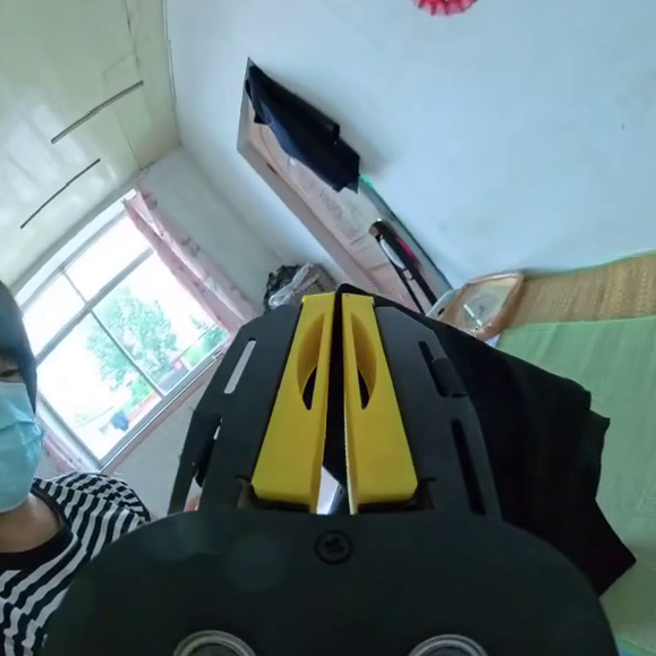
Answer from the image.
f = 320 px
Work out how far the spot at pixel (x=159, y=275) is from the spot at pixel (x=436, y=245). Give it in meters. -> Roughly 4.041 m in a straight line.
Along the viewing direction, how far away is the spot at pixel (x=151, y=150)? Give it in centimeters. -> The camera is 383.2 cm from the spot at pixel (x=151, y=150).
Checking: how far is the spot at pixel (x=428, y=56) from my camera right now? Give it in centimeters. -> Roughly 106.1 cm from the viewpoint.
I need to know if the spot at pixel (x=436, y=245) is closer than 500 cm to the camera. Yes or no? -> Yes
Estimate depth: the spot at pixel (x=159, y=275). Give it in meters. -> The camera is 4.424 m from the spot at pixel (x=159, y=275).
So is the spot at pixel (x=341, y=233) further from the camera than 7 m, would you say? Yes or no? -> No
